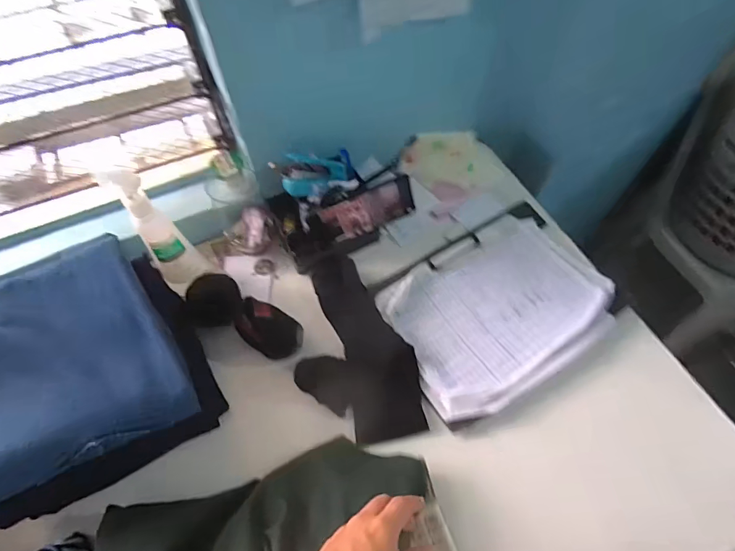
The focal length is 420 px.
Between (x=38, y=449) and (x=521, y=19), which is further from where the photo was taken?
(x=521, y=19)

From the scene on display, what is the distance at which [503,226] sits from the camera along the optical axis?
688mm

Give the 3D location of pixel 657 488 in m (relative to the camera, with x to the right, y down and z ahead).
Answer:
(0.360, 0.265, 0.516)

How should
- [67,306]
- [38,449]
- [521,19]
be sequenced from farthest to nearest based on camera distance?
[521,19]
[67,306]
[38,449]

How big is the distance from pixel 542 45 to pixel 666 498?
761 millimetres

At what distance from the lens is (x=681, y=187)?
959mm

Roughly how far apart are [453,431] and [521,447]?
0.086m

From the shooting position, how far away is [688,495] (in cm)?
51.2

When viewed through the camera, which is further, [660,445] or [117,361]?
[660,445]

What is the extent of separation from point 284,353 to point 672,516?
1.701 feet

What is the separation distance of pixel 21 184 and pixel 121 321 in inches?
14.29

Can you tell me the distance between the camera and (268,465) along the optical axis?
561 millimetres

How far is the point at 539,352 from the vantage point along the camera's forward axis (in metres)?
0.574

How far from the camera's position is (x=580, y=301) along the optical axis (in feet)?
1.970

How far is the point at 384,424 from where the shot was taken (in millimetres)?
556

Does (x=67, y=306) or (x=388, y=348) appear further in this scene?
(x=388, y=348)

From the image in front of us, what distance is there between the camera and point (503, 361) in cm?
57.6

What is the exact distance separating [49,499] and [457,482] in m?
0.456

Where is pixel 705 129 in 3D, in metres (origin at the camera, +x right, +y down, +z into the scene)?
(0.708, -0.307, 0.876)

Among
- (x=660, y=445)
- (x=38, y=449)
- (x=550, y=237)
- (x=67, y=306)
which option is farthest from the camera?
(x=550, y=237)

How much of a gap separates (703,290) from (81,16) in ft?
4.422

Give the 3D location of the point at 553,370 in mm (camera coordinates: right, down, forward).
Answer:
(251, 129, 565)

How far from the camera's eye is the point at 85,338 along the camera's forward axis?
45.7 centimetres
